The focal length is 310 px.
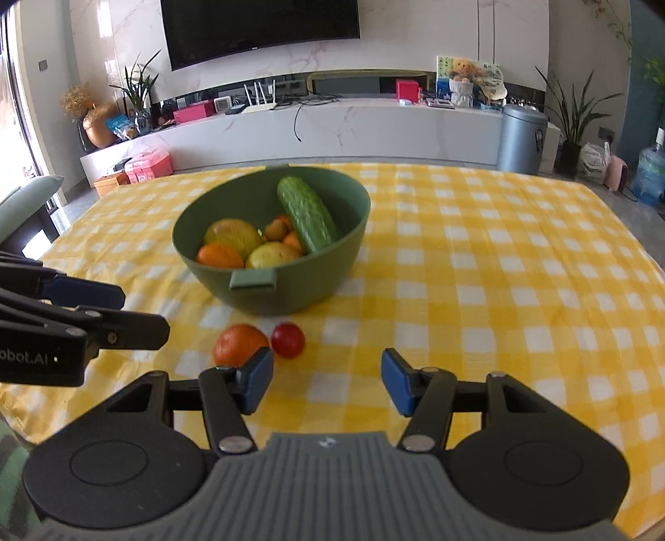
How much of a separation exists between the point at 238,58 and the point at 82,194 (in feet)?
5.619

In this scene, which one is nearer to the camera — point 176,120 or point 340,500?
point 340,500

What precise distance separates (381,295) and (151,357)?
0.766 ft

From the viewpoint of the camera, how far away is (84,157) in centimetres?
181.0

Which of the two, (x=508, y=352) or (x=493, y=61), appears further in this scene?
(x=493, y=61)

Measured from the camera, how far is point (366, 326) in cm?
27.4

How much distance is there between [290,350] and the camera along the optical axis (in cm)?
24.5

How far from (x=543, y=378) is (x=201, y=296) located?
346mm

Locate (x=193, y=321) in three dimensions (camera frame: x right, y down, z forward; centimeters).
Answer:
(-13.6, 4.2, 29.4)

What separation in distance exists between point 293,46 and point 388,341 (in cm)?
188.3

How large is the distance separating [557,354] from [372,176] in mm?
402

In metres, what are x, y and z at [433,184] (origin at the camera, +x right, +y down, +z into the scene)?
(0.173, -0.157, 0.475)

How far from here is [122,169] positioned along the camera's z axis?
172.1 cm

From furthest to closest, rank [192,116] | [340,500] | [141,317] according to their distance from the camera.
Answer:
[192,116] → [141,317] → [340,500]

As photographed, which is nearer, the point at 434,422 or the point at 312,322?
the point at 434,422

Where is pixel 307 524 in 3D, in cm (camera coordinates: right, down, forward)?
(-0.3, 3.7, 3.7)

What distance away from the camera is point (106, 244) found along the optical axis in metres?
0.435

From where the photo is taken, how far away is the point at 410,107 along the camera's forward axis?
143.0 cm

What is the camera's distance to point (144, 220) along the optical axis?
1.570ft

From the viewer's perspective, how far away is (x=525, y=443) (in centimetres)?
5.1

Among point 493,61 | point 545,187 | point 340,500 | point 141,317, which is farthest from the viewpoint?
point 493,61

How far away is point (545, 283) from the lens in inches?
11.46

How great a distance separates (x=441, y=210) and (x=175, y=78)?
2141 millimetres
